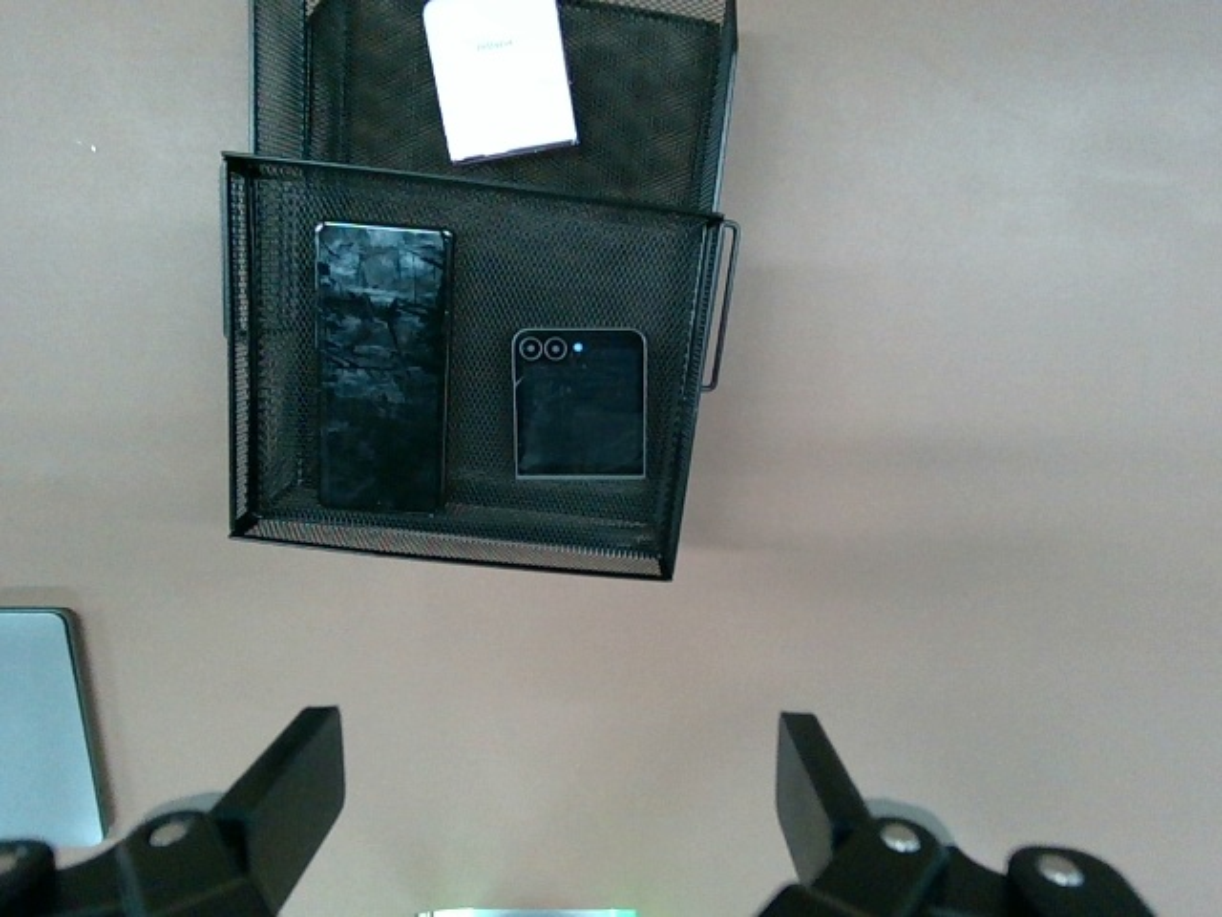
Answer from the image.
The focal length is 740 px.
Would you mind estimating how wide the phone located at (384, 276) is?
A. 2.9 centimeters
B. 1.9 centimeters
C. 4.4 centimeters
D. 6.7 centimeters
D. 6.7 centimeters

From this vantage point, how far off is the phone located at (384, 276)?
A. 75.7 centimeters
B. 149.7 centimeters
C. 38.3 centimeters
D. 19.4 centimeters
C. 38.3 centimeters

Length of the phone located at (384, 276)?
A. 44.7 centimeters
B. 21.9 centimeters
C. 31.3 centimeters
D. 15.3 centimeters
D. 15.3 centimeters

